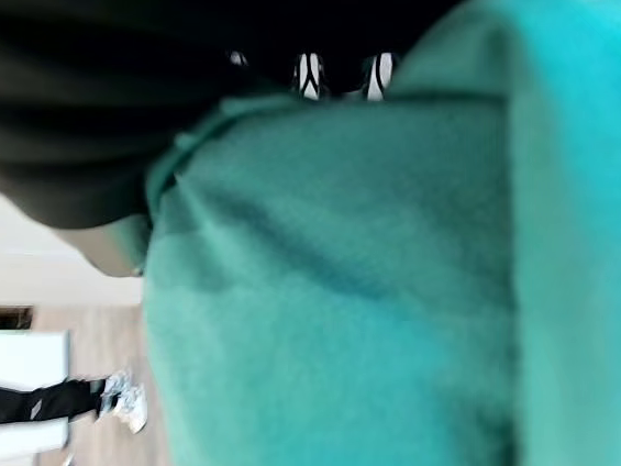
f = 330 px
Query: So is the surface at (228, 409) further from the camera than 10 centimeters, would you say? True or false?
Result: False
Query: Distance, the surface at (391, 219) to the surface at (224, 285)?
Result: 3.7 centimeters
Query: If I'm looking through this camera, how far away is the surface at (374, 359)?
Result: 6.1 centimeters
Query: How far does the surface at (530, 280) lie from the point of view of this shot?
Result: 6.1 centimeters
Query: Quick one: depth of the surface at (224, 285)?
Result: 7.0 centimeters
